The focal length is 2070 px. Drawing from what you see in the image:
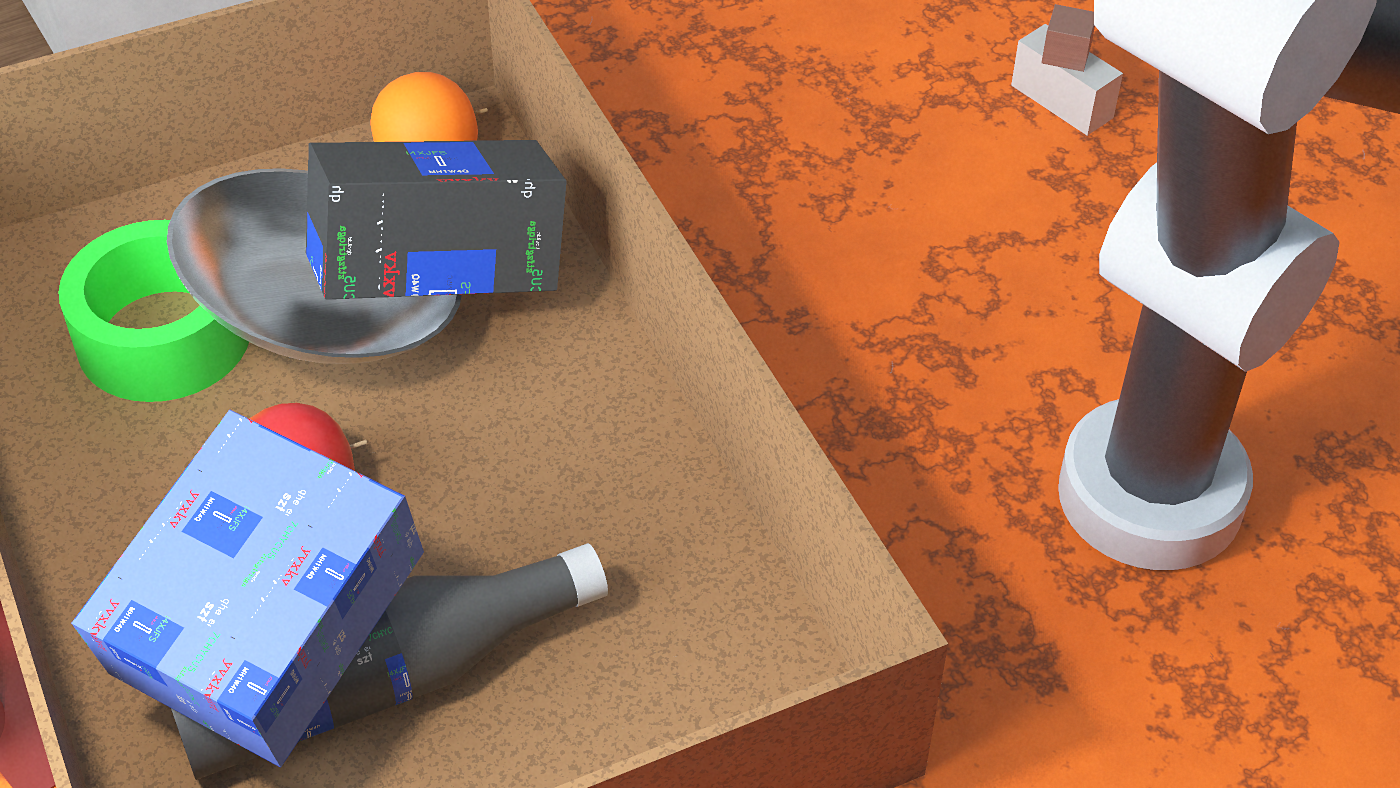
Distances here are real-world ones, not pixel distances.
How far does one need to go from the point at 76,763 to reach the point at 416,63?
539 mm

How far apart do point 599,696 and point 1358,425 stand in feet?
1.59

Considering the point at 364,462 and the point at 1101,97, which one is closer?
the point at 364,462

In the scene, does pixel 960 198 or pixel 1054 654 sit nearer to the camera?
pixel 1054 654

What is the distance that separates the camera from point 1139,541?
113.4 cm

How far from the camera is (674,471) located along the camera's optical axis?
1.19 meters

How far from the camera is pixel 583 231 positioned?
1322 mm

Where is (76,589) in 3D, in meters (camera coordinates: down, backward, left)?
(0.107, -1.135, 0.342)

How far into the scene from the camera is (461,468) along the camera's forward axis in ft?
3.92

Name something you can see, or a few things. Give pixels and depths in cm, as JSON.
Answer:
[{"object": "cube", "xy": [1068, 38], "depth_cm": 135.7}]

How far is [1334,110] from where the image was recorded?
4.627 feet

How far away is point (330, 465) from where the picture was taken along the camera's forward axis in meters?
1.01

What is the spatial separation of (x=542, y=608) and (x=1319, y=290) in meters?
0.43

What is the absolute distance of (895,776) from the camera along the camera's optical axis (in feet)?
3.46

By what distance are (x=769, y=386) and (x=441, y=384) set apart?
0.24 metres

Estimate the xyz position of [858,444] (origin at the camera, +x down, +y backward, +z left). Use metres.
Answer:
(0.030, -1.212, -0.093)

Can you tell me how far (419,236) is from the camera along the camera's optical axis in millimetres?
1176

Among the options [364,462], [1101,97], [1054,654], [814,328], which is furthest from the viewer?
[1101,97]
